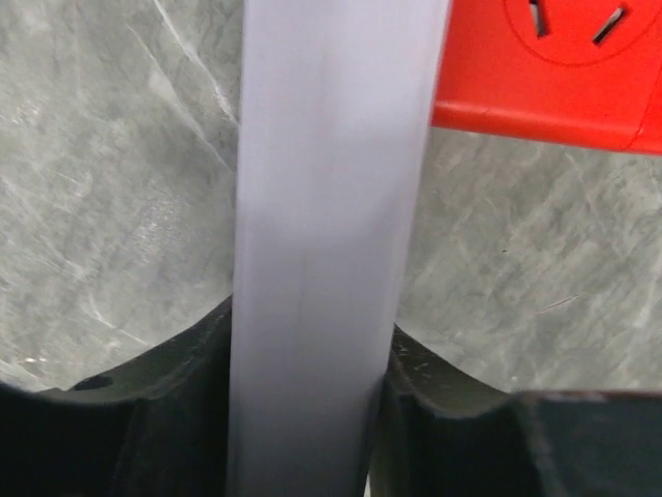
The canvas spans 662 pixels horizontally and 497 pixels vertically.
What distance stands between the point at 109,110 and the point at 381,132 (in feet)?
0.340

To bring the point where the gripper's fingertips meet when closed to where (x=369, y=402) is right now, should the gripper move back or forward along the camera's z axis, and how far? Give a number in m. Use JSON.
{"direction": "back", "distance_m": 0.063}

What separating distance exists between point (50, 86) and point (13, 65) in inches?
0.42

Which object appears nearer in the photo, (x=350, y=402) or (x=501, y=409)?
(x=501, y=409)

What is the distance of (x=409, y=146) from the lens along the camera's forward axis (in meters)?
0.071

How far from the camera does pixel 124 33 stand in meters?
0.129

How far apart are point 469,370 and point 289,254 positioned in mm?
138

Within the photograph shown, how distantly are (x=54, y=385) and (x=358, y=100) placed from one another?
163 mm

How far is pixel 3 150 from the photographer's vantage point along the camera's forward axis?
0.445 feet

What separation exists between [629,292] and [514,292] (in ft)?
0.166

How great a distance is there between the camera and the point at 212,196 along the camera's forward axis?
14.9 cm

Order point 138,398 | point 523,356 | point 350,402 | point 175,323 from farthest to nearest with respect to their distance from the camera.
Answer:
point 523,356 > point 175,323 > point 350,402 > point 138,398

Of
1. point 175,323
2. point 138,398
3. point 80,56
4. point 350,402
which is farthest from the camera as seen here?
point 175,323

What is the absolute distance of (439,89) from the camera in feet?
0.294

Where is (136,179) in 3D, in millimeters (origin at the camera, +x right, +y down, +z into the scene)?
(-64, -22, 144)

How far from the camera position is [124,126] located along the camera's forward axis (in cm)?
13.8

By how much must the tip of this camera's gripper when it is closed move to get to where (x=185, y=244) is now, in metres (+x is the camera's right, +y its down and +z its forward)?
(-0.041, -0.020, 0.004)

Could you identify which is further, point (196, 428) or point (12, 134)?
point (12, 134)

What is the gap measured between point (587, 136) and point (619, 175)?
91 millimetres

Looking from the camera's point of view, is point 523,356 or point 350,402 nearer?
point 350,402

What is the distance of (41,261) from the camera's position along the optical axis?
0.149 metres

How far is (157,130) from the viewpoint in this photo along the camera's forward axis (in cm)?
14.0

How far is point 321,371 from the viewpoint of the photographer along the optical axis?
0.271ft

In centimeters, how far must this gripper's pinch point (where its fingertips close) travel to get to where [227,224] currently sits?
3.8

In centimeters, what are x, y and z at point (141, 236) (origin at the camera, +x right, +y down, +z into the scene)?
(-6.5, -0.4, 15.0)

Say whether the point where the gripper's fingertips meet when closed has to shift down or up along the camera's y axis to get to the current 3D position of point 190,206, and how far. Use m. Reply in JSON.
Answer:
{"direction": "up", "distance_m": 0.032}

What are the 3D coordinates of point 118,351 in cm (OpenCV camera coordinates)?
(-7.9, 3.8, 16.3)
